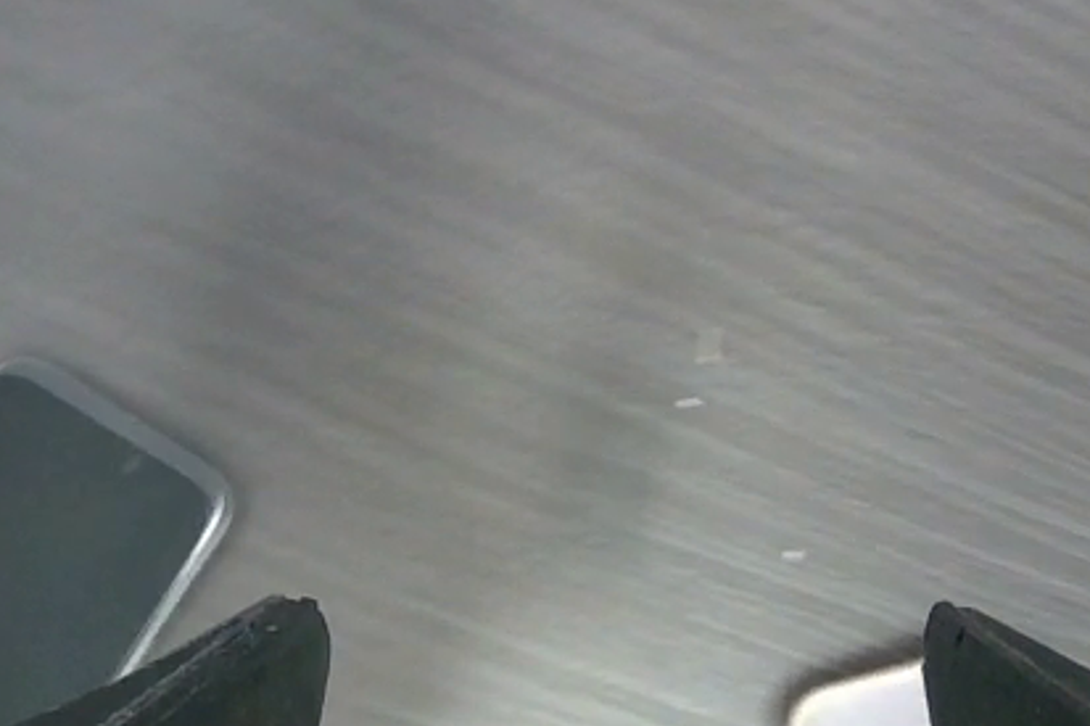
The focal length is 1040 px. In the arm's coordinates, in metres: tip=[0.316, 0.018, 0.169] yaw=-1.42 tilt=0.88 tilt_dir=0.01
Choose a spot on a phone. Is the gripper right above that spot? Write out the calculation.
Phone: pixel (30, 563)
Going straight down, the gripper lands at: (537, 561)
Offset right in the picture ≈ -0.133 m
Offset up in the picture ≈ 0.000 m
Picture right, in the arm's axes = (cos(yaw), sin(yaw)) = (cos(-1.42), sin(-1.42)) = (0.150, -0.989)
Picture up, in the arm's axes = (-sin(yaw), cos(yaw)) = (0.989, 0.150)
Move = offset right × picture right + offset up × picture up = -0.133 × (0.150, -0.989) + 0.000 × (0.989, 0.150) = (-0.020, 0.132) m
New position = tip + move = (0.316, 0.018) + (-0.020, 0.132) = (0.296, 0.150) m
Length of the move = √((-0.020)² + 0.132²) = 0.134 m
Lined up (within 0.02 m)? 0.134 ≥ 0.02, so no
